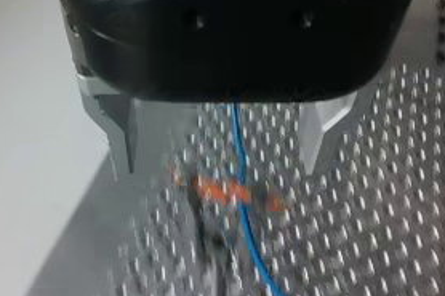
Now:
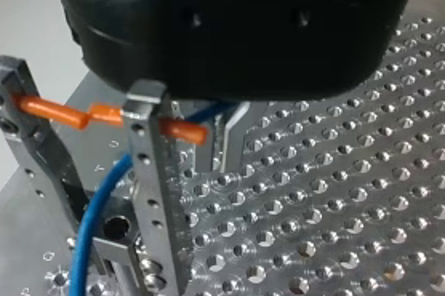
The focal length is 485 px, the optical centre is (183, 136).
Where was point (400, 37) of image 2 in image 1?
[381, 85]
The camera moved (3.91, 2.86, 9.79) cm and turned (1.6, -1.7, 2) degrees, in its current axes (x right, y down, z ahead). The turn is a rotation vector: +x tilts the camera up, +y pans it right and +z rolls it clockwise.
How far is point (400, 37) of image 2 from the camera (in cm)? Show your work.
In image 1: (381, 85)
Lens distortion: small
Without the rotation = (381, 85) rotated by (-1.6, 1.7, -2) degrees = (396, 91)
Disparity in y = 91 - 37 = 54 px
Pixels from centre = 91 - 136 = -45 px
Depth = (focal length · move down - pixels from centre · move ahead) / disparity = (485 · 2.86 - (-45) · 9.79) / 54 = (1387.1 - (-440.55)) / 54 = 1827.65 / 54 = 33.8 cm
